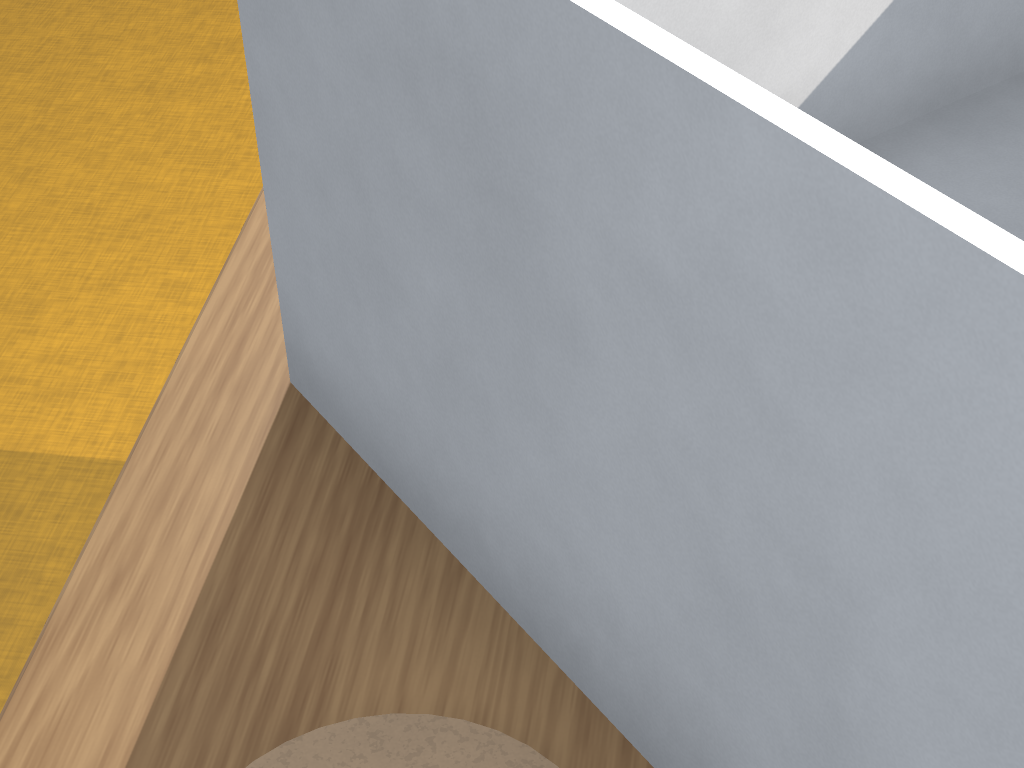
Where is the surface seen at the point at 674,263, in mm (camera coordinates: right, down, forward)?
(27, -20, 265)

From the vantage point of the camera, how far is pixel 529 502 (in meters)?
0.350

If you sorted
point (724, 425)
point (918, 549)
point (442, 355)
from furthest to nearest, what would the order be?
point (442, 355), point (724, 425), point (918, 549)

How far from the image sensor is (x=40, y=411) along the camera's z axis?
1.882 meters

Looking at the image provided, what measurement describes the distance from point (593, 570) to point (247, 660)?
0.092 m

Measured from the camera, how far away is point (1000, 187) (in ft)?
1.705

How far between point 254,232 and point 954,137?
239 millimetres

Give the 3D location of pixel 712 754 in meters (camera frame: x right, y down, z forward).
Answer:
(0.041, 0.075, 0.323)

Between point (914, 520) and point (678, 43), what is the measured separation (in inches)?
3.23

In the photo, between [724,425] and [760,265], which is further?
[724,425]

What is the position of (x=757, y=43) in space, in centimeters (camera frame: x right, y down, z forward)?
(7.5, -10.4, 48.6)

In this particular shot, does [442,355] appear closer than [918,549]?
No

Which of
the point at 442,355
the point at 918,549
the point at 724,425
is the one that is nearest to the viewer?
the point at 918,549

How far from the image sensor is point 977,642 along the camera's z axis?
0.777 feet

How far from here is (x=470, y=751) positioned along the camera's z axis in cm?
34.8

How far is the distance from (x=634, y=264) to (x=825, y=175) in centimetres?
5.7

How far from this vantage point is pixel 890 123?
1.796 ft

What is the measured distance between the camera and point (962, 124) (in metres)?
0.551

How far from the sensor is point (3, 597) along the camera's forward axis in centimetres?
165.3

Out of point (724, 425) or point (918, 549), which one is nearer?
point (918, 549)

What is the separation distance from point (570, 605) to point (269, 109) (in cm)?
14.1

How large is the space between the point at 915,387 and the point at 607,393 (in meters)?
0.085

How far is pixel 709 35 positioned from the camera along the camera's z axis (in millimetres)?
471
